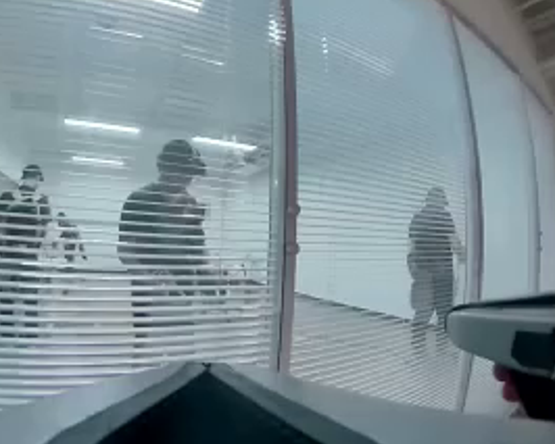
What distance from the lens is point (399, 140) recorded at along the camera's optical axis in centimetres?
89.4

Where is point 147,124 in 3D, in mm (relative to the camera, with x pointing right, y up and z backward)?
(-229, 180, -518)

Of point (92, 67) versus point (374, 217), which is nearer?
point (92, 67)

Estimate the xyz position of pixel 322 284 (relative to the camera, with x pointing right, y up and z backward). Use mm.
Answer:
(105, -143, -728)

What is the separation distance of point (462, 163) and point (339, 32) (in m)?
0.639

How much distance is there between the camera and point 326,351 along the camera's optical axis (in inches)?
28.96

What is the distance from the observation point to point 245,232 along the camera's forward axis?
0.625 m

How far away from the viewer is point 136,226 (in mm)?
506

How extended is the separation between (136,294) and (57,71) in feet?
1.384

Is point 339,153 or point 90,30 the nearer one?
point 90,30

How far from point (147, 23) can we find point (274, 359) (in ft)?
2.427

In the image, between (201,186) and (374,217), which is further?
(374,217)

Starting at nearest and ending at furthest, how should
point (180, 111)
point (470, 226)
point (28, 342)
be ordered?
point (28, 342) < point (180, 111) < point (470, 226)

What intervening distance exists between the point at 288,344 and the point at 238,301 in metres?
0.165

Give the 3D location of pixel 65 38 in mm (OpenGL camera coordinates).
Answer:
(-359, 334, -426)

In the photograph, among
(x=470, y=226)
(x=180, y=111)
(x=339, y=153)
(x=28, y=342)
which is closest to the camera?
(x=28, y=342)

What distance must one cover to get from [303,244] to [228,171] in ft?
0.760

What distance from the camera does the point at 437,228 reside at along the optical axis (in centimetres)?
98.6

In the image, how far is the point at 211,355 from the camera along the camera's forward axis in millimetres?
577

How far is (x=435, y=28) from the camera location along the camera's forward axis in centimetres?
106.1

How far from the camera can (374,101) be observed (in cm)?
84.5

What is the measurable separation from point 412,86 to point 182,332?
0.955 m

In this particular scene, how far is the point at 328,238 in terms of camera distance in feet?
2.424
